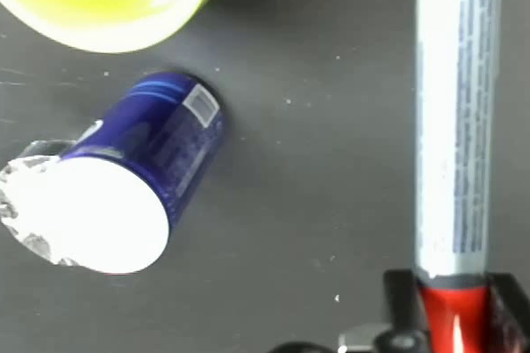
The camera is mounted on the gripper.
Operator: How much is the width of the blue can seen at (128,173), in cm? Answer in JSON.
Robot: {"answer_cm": 4.9}
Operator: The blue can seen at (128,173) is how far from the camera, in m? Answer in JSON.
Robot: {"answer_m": 0.245}
